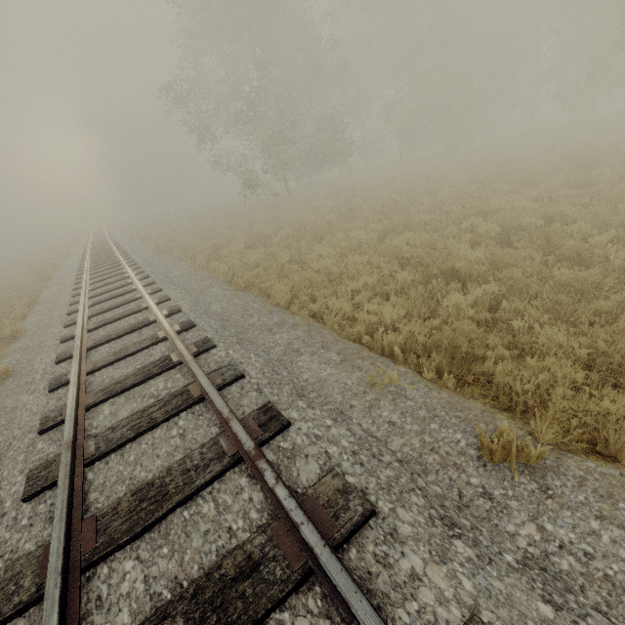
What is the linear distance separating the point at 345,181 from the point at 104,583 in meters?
31.3

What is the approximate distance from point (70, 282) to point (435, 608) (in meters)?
16.7

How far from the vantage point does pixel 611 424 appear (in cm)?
286

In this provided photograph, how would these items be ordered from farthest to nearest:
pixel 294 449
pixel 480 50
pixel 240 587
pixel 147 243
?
pixel 480 50
pixel 147 243
pixel 294 449
pixel 240 587

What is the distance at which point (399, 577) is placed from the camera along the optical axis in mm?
1937

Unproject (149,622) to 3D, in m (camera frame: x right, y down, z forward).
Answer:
(-1.03, 1.96, 1.97)

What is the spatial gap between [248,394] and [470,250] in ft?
20.5

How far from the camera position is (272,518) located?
94.0 inches

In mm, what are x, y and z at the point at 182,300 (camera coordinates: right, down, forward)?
(-3292, -308, 7891)

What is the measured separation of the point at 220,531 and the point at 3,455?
12.1 ft

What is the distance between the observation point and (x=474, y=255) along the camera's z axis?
674 centimetres

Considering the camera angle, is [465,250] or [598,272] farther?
[465,250]

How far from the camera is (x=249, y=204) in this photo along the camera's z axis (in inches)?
1225

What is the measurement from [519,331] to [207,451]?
450 cm

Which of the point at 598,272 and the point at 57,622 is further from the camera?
the point at 598,272

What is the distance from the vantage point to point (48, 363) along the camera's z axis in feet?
20.3

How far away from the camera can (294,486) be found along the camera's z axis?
2639mm

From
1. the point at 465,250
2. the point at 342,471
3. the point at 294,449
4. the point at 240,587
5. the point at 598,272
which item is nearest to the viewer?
the point at 240,587

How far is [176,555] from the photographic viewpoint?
2361 mm

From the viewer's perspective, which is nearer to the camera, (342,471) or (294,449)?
(342,471)

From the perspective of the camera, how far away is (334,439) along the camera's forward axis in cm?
299
